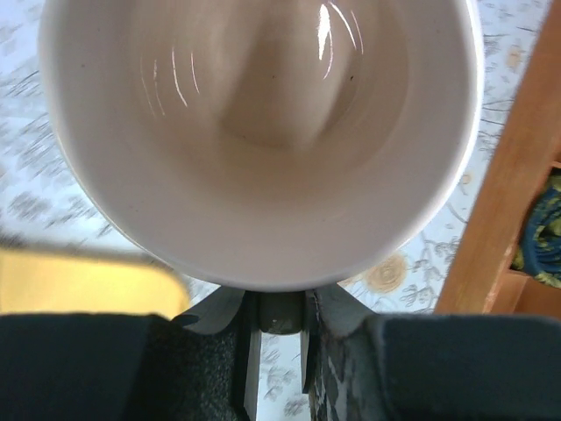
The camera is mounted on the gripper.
is the spot at (91, 68) further away than 0.05 m from cam
Answer in JSON.
=> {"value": true}
How far is the spot at (429, 66) to the spot at (91, 68) in metres? Answer in JSON.
=> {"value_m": 0.079}
Depth to the spot at (137, 184), please. (in metres) Answer in JSON.
=> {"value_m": 0.083}
How far is the spot at (456, 43) from where the picture was taken in metres? Answer in JSON.
=> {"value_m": 0.073}
How far do you reckon the spot at (350, 248) is from the spot at (141, 189) in metres? Answer in JSON.
=> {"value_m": 0.053}
